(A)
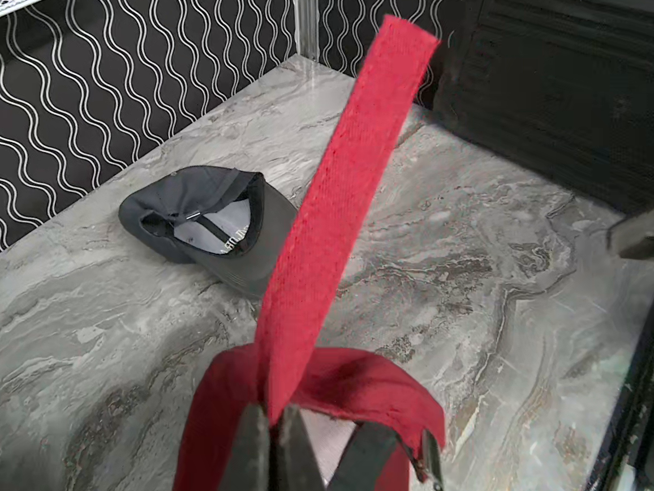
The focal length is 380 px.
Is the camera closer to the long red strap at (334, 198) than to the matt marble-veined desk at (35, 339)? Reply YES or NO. YES.
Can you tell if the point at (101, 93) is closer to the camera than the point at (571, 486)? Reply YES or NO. NO.
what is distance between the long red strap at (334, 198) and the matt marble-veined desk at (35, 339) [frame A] Approx. 52.2 cm.
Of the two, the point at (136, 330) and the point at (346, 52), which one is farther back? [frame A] The point at (346, 52).
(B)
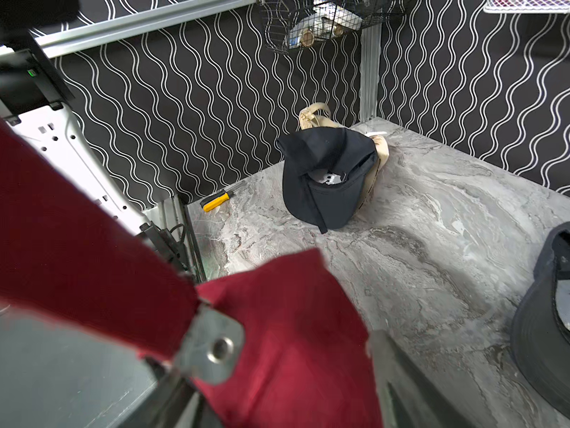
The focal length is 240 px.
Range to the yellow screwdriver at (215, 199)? Approx. 65.4 cm.
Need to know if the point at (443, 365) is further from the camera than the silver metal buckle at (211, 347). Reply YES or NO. YES.
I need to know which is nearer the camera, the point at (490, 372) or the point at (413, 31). The point at (490, 372).
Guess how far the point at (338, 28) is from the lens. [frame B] Approx. 56.0 cm.
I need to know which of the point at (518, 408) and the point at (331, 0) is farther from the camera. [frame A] The point at (331, 0).
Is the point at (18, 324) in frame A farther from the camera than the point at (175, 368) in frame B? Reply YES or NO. YES.
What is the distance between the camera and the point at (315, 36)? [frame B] Approx. 55.8 cm.
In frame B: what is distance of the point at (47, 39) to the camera Approx. 44.7 cm.
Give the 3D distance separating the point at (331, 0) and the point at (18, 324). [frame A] Approx. 77.0 cm.
